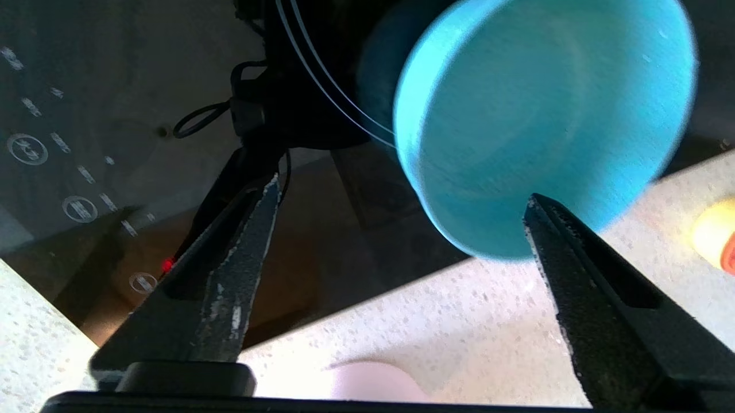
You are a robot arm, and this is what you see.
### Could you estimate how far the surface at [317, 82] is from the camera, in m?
0.170 m

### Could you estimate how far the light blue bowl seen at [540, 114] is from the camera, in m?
0.187 m

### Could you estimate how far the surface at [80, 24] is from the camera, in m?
0.140 m

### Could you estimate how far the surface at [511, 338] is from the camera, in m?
0.311 m

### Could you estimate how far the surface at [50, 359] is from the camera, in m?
0.210 m

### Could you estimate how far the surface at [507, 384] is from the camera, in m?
0.342 m

